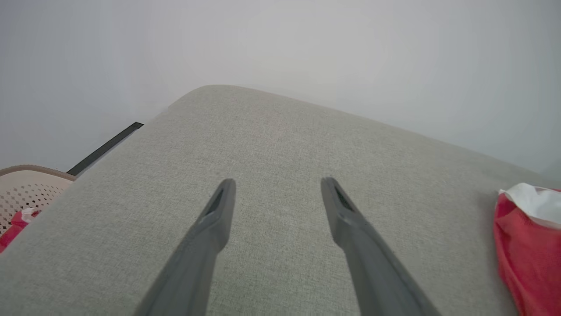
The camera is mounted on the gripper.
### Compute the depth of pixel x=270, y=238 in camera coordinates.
It's 20.5 cm away.

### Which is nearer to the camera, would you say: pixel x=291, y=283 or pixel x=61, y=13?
Pretty sure it's pixel x=291, y=283.

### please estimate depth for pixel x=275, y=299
Pixel x=275, y=299 sits about 17.2 cm away.

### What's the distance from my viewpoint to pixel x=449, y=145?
38.4 cm or so.

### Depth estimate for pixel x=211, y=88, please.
46.0 cm from the camera.

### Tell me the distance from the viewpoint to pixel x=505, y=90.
Estimated at 49.0 cm.

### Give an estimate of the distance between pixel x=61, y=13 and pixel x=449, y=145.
About 84.1 cm, straight-line.

